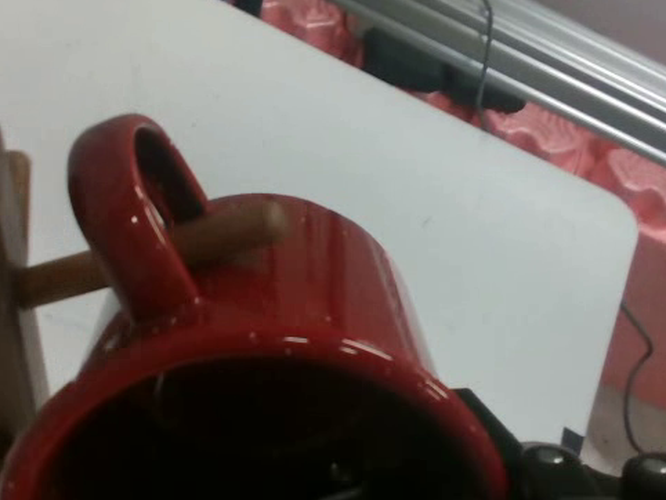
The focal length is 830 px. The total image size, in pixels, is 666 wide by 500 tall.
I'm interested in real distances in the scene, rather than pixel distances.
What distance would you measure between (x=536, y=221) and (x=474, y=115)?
0.39 meters

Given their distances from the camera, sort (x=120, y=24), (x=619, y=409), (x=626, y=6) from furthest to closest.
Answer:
(x=619, y=409) → (x=626, y=6) → (x=120, y=24)

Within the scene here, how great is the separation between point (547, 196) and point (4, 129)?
0.38m

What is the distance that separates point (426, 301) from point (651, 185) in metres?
0.54

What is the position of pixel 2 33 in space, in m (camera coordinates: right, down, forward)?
(-0.225, -0.147, 0.572)

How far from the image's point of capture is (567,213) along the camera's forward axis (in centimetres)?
62.0

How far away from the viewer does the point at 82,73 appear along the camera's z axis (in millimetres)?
572

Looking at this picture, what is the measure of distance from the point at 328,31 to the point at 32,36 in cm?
46.9

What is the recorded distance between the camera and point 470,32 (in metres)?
0.81

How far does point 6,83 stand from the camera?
1.813 ft

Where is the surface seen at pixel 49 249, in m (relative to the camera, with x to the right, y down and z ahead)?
(-0.171, 0.000, 0.500)

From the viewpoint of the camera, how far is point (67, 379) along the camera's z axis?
461 millimetres

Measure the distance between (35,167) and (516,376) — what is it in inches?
13.06

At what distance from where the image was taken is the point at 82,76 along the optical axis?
571 millimetres

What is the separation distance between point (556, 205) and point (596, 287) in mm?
70

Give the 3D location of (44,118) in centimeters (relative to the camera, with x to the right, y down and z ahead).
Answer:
(-18.8, -8.6, 54.7)

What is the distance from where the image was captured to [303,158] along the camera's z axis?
22.99 inches

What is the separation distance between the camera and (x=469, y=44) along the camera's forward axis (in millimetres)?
819

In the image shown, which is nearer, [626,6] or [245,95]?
[245,95]

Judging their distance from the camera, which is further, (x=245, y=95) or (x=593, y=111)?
(x=593, y=111)

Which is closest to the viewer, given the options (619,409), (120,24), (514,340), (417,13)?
(514,340)

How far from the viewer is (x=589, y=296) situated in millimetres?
584

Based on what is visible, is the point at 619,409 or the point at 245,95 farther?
the point at 619,409
